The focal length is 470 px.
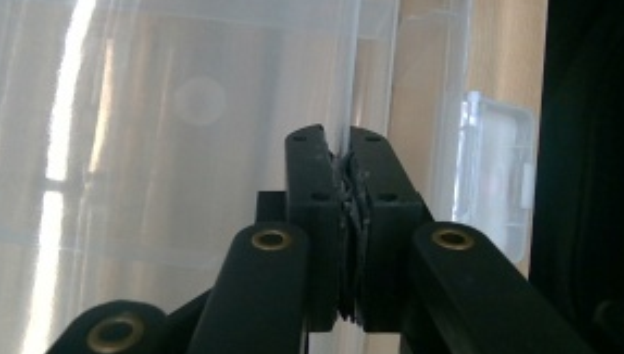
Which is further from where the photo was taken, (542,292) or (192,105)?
(542,292)

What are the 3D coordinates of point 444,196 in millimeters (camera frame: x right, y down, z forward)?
(50, 7, 181)

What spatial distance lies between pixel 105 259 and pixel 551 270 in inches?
10.62

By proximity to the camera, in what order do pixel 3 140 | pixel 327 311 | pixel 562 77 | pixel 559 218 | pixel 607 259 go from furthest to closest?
pixel 562 77 > pixel 559 218 > pixel 607 259 > pixel 3 140 > pixel 327 311

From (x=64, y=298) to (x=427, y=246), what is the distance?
0.209m

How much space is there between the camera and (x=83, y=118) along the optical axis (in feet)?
0.761

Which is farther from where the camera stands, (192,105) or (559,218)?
(559,218)

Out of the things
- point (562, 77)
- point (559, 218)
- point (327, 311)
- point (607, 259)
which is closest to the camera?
point (327, 311)

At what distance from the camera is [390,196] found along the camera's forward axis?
0.090 meters

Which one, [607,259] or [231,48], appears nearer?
[231,48]

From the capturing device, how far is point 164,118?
0.785 feet

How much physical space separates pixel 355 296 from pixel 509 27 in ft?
0.831

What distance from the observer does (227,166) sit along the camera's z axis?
238 millimetres

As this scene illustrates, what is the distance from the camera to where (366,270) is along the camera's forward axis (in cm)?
8.6

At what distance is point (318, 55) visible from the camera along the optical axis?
0.242 metres

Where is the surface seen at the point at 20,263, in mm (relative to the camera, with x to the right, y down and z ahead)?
(-143, 43, 226)

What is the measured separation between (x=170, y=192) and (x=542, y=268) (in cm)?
24.0

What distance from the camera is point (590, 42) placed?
13.00 inches

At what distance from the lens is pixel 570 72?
0.327 metres

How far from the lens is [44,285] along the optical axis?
22.6cm

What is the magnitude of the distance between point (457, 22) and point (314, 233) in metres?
0.137

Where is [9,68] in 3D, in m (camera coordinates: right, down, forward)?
(-0.149, -0.053, 0.226)

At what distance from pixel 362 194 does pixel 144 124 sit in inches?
6.92
